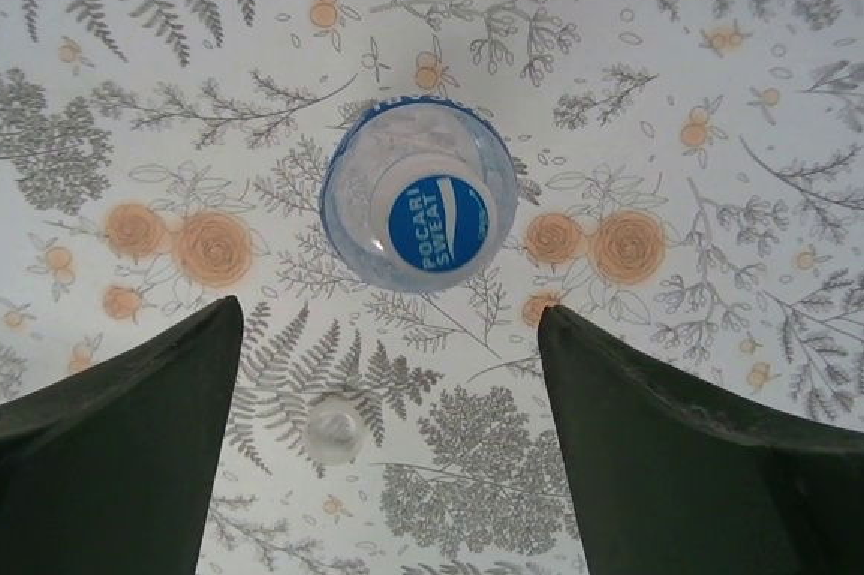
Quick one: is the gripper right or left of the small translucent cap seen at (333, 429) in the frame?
right
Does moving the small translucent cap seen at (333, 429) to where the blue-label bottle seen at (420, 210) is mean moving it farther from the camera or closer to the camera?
closer
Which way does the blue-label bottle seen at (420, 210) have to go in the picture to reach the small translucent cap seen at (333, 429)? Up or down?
down
